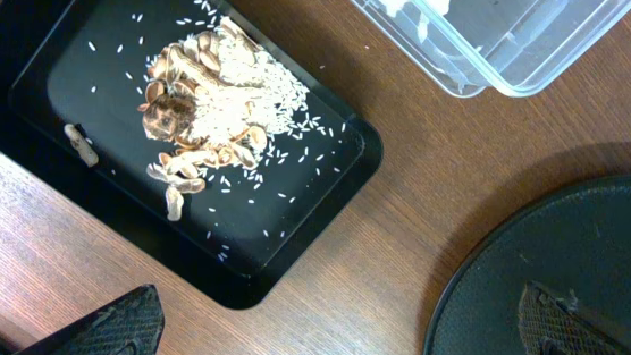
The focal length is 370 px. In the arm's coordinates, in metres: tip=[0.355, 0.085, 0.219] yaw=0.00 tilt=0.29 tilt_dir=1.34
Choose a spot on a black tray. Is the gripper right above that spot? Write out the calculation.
Black tray: pixel (66, 8)
Where the gripper would land: (324, 166)
Gap right in the picture: about -0.200 m
Gap up in the picture: about 0.124 m
Picture right, in the arm's axes = (cos(yaw), sin(yaw)) = (cos(0.00), sin(0.00)) = (1.000, 0.000)
Picture up, in the arm's axes = (-sin(yaw), cos(yaw)) = (0.000, 1.000)
Move = gap right * picture right + gap up * picture up = -0.200 * (1.000, 0.000) + 0.124 * (0.000, 1.000) = (-0.200, 0.124) m
Target = tip + move = (0.355, 0.085) + (-0.200, 0.124) = (0.155, 0.209) m
Distance to move = sqrt((-0.200)^2 + 0.124^2) = 0.235 m
Lined up (within 0.02 m)? 0.235 >= 0.02, so no
